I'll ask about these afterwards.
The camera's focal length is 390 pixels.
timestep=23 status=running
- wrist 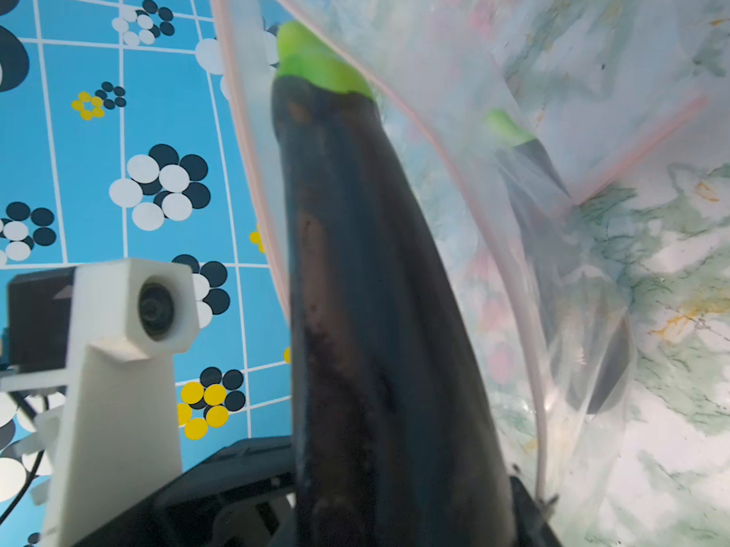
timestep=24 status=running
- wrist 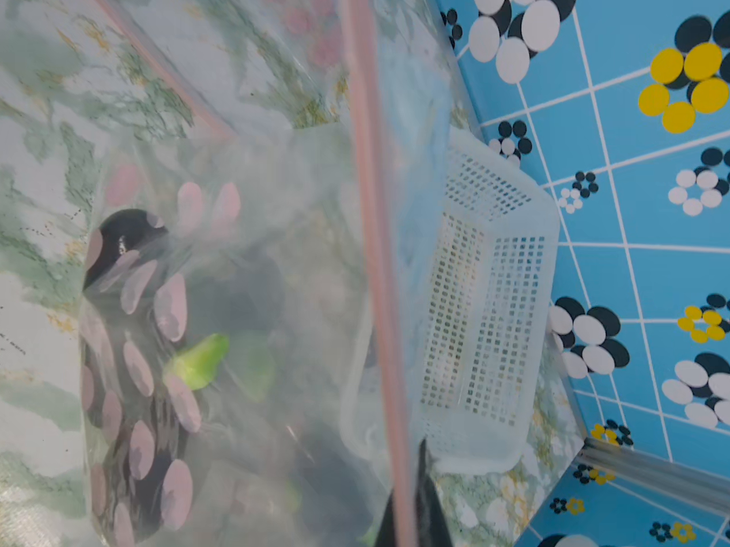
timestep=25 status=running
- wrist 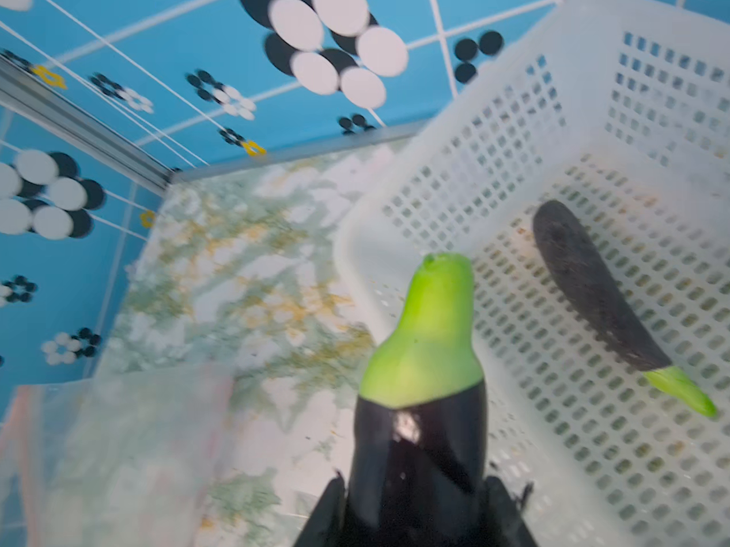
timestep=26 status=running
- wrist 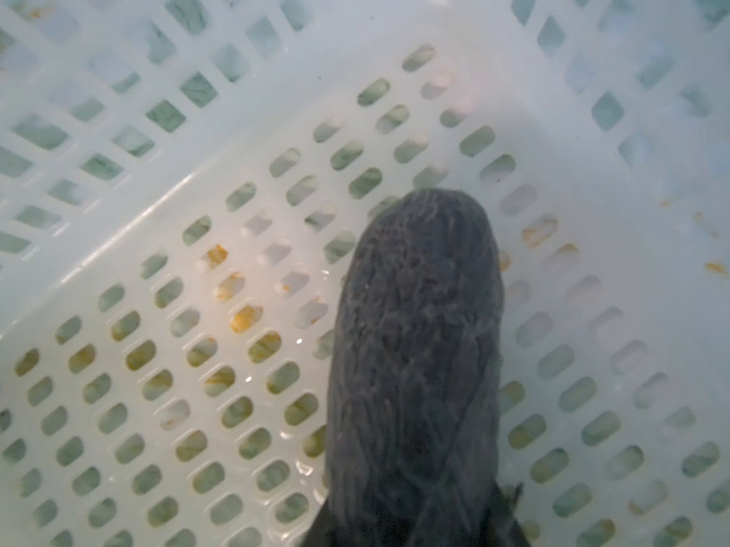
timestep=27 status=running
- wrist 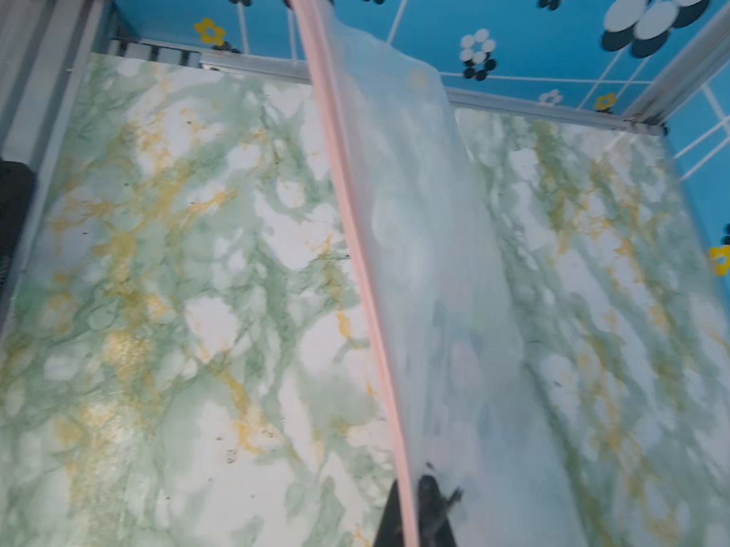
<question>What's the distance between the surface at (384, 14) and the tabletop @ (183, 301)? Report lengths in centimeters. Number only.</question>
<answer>35.8</answer>
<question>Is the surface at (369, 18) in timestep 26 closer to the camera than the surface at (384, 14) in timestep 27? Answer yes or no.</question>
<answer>Yes</answer>
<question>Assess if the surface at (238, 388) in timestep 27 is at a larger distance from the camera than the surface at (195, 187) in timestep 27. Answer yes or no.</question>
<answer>No</answer>
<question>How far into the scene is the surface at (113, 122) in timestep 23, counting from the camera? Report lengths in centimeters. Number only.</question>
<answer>52.2</answer>
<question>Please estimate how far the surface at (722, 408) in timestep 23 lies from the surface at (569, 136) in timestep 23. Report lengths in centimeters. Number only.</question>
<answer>16.9</answer>
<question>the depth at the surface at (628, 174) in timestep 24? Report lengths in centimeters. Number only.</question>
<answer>47.1</answer>
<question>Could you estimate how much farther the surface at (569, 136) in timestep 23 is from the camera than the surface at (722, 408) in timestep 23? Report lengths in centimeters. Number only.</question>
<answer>6.9</answer>
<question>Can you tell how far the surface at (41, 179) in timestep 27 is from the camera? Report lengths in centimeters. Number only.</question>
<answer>35.7</answer>
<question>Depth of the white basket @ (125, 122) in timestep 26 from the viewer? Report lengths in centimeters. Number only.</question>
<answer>9.9</answer>
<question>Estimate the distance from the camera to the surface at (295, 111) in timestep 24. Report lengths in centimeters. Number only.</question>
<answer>47.6</answer>
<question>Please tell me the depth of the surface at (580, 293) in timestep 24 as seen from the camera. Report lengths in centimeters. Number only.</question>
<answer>60.1</answer>
